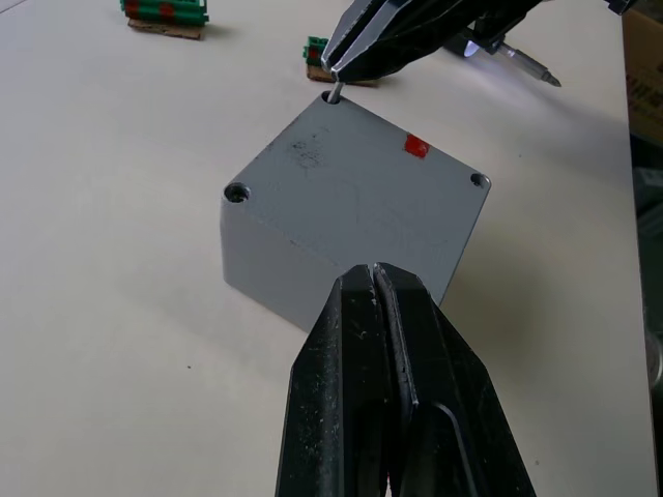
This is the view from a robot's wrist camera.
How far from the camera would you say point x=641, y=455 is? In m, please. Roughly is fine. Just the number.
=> 0.18
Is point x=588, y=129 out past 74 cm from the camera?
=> no
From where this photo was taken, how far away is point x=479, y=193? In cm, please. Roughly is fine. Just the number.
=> 14
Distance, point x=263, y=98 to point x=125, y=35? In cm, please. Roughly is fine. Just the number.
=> 9
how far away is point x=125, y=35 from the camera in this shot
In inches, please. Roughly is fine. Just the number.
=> 9
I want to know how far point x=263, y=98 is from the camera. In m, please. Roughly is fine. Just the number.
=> 0.23
